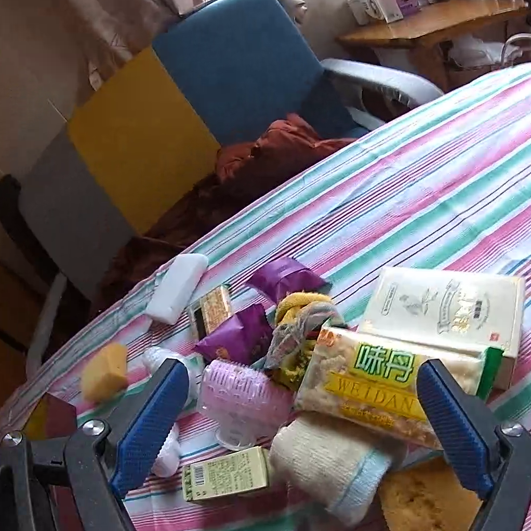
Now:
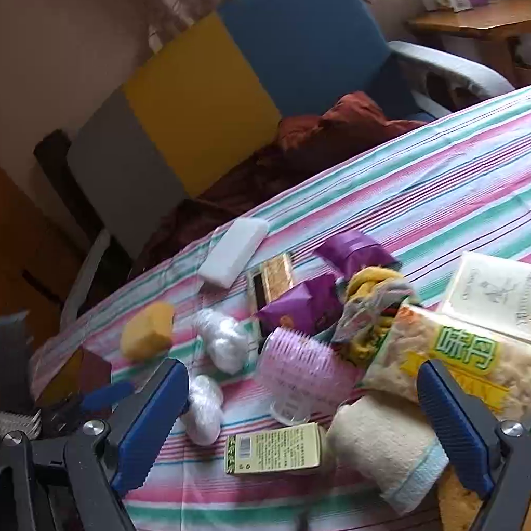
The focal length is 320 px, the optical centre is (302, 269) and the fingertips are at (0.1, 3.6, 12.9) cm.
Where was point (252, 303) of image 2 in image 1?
[195, 337]
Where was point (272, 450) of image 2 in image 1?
[223, 475]
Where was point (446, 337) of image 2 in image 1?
[364, 355]
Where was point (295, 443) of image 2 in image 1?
[243, 467]
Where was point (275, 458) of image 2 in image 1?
[227, 482]
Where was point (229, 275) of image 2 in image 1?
[174, 312]
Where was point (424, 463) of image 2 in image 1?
[359, 476]
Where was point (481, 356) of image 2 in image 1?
[400, 369]
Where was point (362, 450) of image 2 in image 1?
[301, 469]
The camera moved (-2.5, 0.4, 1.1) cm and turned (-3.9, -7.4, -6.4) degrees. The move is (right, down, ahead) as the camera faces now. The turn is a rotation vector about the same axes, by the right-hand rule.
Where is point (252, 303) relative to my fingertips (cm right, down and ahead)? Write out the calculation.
Same point in image 1: (195, 337)
Lens distortion: too large to triangulate
Depth ≈ 30.9 cm
Right of the camera = (x − centre x) × depth / focal length = (252 − 302) × 30.9 / 320 = -4.8 cm
Down from the camera = (y − centre y) × depth / focal length = (303 − 269) × 30.9 / 320 = 3.3 cm
From the fingertips = (right, down, depth) − fingertips = (-4.8, 3.3, 30.9) − (0.1, 3.6, 12.9) = (-4.9, -0.3, 18.0) cm
Would the fingertips close on that exact spot? no
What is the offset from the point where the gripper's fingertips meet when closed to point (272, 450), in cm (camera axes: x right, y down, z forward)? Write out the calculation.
Same point in image 1: (223, 475)
Lens distortion: too large to triangulate
Depth ≈ 18.6 cm
Right of the camera ≈ -2.0 cm
Down from the camera ≈ 11.9 cm
From the fingertips = (right, down, depth) − fingertips = (-2.0, 11.9, 18.6) − (0.1, 3.6, 12.9) = (-2.1, 8.3, 5.7) cm
Would the fingertips close on that exact spot? no
